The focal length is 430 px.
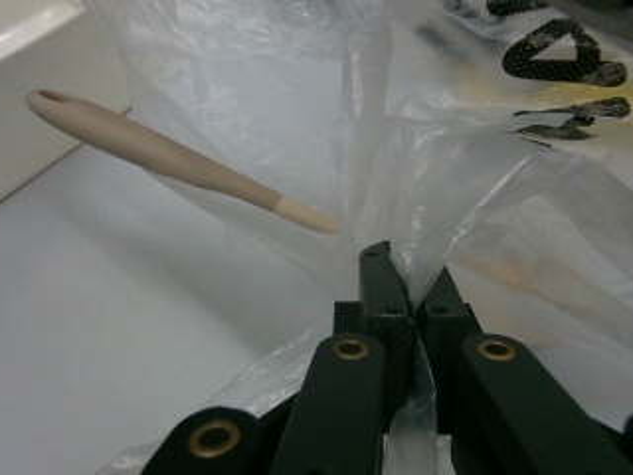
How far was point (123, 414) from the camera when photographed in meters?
0.25

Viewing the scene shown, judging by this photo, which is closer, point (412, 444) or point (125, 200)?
point (412, 444)

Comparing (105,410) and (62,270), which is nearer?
(105,410)

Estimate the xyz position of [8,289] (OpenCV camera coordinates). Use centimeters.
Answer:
(-20.1, 3.4, 30.0)

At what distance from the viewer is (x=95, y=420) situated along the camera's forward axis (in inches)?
9.92

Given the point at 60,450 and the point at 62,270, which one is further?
the point at 62,270

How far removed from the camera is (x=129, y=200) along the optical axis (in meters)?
0.33

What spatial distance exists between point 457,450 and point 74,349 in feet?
0.88

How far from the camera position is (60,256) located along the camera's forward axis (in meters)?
0.31

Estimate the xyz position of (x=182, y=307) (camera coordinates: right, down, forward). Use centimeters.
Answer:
(-8.4, 4.5, 28.2)

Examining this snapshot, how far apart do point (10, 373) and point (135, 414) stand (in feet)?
0.27

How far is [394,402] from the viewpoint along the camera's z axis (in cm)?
7.8

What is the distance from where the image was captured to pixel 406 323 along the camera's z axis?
7.8cm

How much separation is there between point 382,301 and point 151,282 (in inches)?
9.62

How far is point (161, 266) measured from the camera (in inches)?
11.80

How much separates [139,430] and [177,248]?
11.6cm

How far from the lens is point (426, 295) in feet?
0.28

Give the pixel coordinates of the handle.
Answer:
[165, 153]
